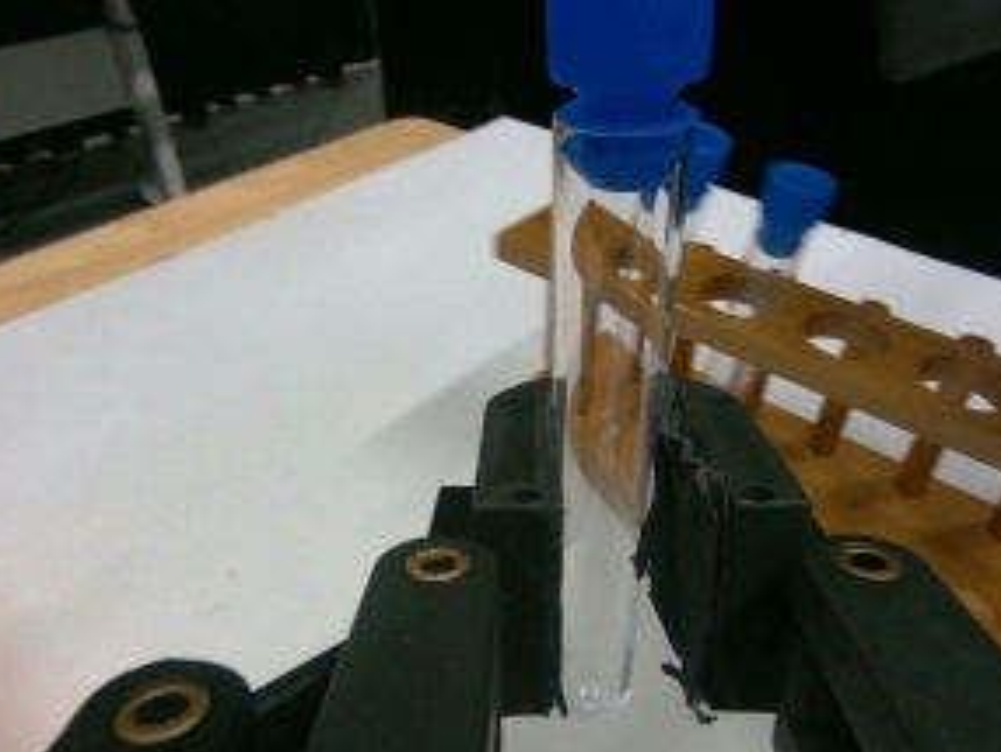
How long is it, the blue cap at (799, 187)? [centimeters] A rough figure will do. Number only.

2

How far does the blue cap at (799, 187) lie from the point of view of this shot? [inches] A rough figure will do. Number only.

7

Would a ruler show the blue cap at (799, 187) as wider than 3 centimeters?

no

